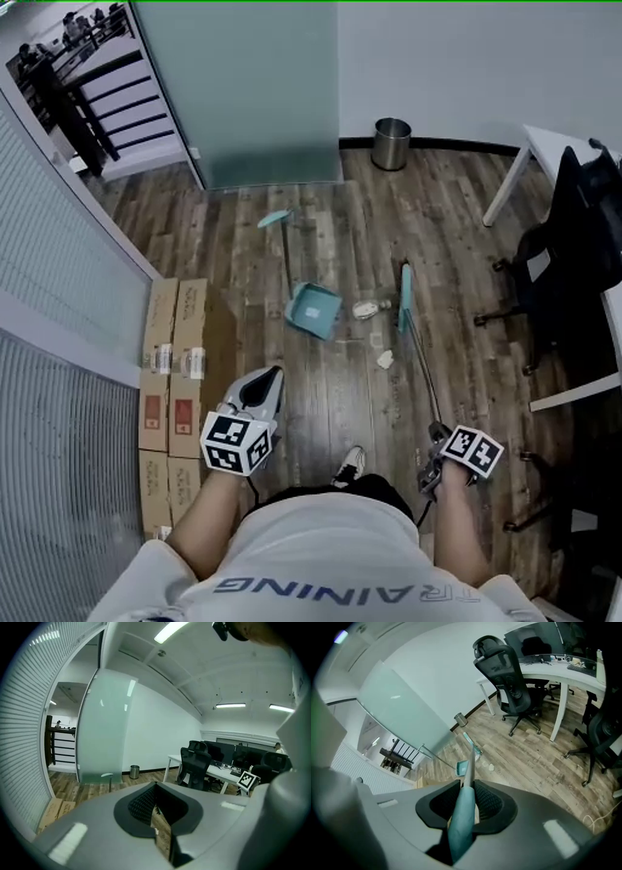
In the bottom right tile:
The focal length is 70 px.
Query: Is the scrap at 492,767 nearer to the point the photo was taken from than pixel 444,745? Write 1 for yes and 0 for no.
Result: 1
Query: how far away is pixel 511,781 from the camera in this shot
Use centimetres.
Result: It's about 66.7 cm away.
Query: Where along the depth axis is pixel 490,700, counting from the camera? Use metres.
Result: 1.904 m, roughly.
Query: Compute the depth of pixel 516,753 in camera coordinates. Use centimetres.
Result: Looks like 80.0 cm.
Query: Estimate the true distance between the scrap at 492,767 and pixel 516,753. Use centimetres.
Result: Just about 35.7 cm.
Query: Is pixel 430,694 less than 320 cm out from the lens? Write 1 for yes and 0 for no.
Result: 1
